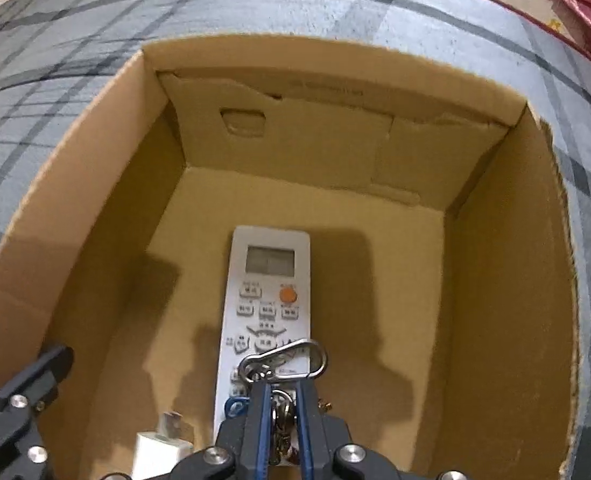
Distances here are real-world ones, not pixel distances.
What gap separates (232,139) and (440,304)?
6.88 inches

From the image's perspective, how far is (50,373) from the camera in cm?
10.9

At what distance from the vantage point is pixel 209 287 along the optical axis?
0.201m

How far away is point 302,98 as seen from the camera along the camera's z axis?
0.588 feet

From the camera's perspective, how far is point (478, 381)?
0.134 meters

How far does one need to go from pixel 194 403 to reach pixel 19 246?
12.7 cm

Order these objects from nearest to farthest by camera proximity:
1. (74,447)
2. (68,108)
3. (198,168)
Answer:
(74,447) → (198,168) → (68,108)

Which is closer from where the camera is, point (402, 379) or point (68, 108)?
point (402, 379)

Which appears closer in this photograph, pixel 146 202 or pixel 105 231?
pixel 105 231

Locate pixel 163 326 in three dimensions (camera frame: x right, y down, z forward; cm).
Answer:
(-8.1, 5.1, 18.8)

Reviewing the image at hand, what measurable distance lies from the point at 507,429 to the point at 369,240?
145mm

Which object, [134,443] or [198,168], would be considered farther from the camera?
[198,168]

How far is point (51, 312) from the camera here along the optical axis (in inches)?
4.70

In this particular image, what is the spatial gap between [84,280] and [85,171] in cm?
5.6

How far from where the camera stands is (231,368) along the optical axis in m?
0.155

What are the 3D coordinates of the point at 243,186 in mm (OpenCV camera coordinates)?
(-37, -39, 238)

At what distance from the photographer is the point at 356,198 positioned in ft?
0.764

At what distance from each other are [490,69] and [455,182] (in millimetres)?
307

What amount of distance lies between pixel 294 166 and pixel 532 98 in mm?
373

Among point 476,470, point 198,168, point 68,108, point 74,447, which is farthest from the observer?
point 68,108

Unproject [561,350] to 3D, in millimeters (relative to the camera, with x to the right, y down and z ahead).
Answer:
(90, 31, 80)

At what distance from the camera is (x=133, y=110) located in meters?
0.160

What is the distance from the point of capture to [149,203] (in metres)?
0.207
